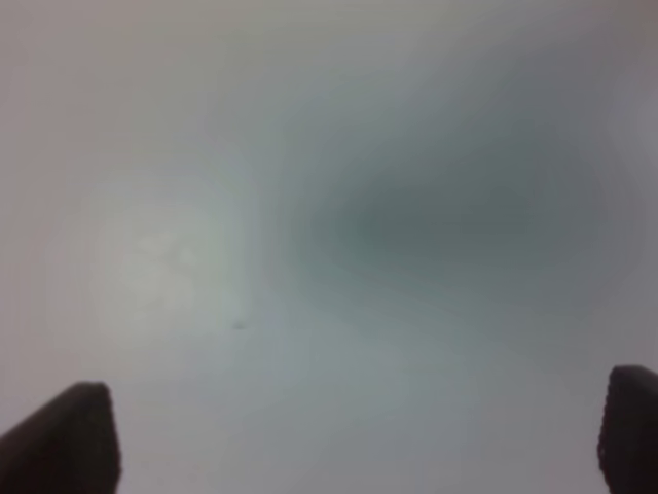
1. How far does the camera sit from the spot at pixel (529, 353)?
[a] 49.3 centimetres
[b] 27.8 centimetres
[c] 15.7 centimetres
b
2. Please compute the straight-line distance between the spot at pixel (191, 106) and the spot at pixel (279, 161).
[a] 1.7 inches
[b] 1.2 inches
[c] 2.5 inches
a
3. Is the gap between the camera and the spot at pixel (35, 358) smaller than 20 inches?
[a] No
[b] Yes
b
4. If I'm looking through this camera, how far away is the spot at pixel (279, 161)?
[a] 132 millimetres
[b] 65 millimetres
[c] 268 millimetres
c
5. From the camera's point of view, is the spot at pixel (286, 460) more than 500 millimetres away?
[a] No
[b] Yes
a
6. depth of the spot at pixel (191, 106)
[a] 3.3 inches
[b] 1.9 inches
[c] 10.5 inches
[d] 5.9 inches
c
